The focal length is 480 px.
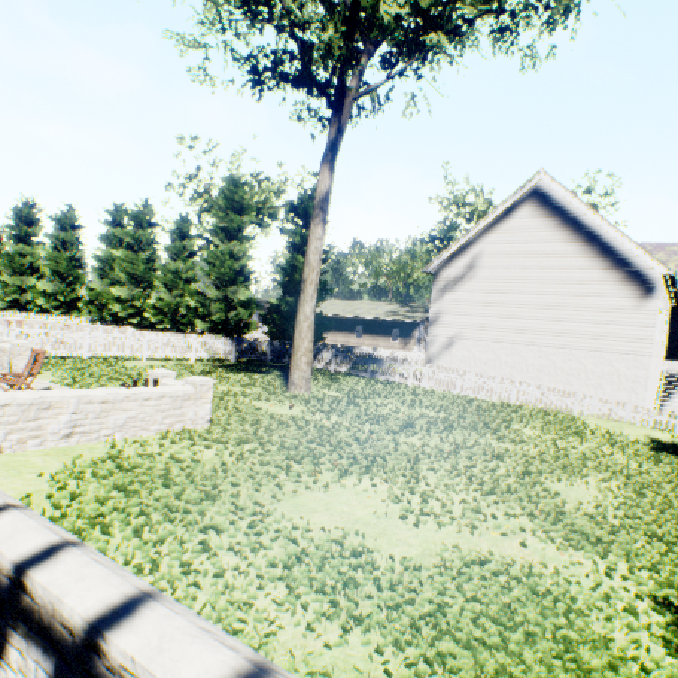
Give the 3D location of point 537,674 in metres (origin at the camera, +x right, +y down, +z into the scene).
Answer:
(1.63, 2.77, 3.66)

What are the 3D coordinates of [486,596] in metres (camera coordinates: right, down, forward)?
(1.52, 2.66, 4.66)

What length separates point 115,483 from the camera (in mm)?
6311

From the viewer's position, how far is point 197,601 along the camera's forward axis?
4.12 meters

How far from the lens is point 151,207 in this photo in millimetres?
43022

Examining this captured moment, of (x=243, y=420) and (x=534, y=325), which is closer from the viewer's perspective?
(x=243, y=420)

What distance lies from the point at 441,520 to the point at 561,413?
13.6m

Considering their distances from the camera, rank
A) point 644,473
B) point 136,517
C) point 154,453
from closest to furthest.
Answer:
point 136,517, point 154,453, point 644,473

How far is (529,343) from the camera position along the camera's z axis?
21.3m

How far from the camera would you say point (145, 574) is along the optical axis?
4394mm

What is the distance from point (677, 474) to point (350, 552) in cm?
982

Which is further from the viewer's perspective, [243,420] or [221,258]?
[221,258]

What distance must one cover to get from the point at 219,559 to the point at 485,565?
2.98 meters

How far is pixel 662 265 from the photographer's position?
17.8 metres

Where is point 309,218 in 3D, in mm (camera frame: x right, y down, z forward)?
(-1951, -8327, 34100)

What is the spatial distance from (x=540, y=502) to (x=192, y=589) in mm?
5836

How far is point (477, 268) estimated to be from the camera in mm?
23089

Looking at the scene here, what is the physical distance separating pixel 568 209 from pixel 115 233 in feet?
132

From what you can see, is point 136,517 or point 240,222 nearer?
point 136,517

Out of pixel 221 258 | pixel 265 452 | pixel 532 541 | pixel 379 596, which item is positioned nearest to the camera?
pixel 379 596

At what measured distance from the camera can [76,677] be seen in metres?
2.35

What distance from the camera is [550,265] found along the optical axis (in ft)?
68.7

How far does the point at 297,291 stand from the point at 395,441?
24802 mm
